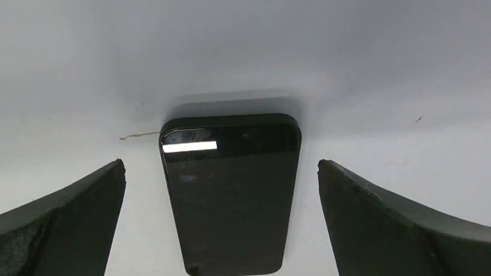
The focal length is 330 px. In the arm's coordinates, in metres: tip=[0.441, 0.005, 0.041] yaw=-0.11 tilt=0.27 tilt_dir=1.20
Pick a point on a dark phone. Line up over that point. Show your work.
Dark phone: pixel (231, 165)
Spot straight below the gripper: (217, 142)
Offset right in the image ≈ 0.008 m
Offset up in the image ≈ -0.016 m
Image right, in the arm's axes = (cos(yaw), sin(yaw)) = (cos(-0.11), sin(-0.11)) = (0.994, -0.110)
Image up, in the arm's axes = (-sin(yaw), cos(yaw)) = (0.110, 0.994)
Move = offset right × image right + offset up × image up = 0.008 × (0.994, -0.110) + (-0.016) × (0.110, 0.994) = (0.006, -0.017) m
New position = tip + move = (0.441, 0.005) + (0.006, -0.017) = (0.447, -0.012) m
Distance to move = √(0.006² + (-0.017)²) = 0.018 m
Lined up to begin with (within 0.02 m)? 0.018 < 0.02, so yes
